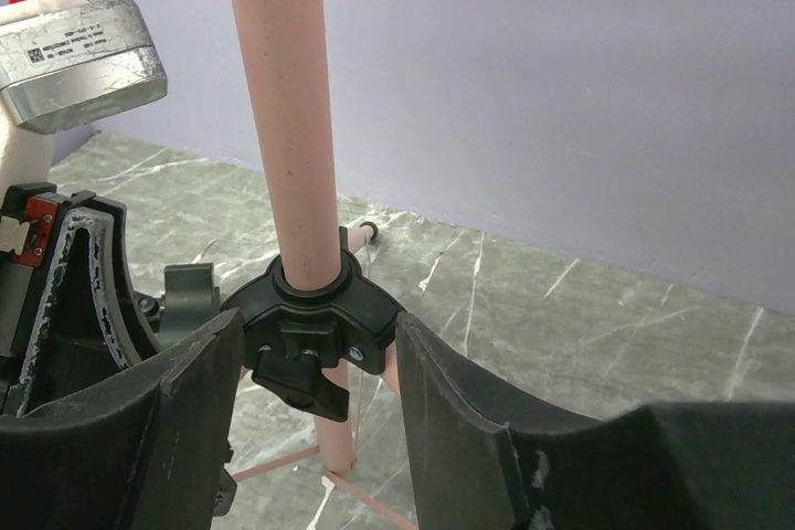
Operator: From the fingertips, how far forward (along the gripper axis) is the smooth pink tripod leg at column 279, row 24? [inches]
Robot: 0.8 inches
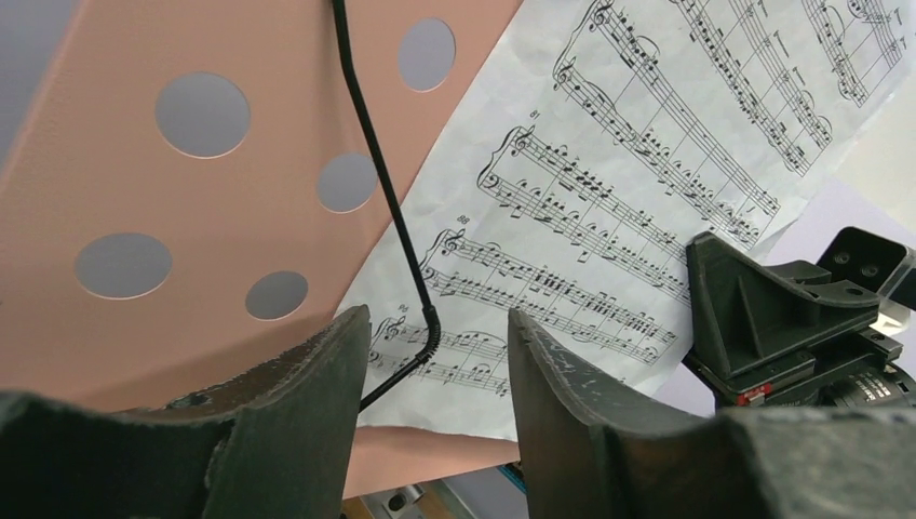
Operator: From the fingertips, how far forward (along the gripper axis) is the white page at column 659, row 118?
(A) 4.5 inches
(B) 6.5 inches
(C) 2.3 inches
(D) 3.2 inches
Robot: D
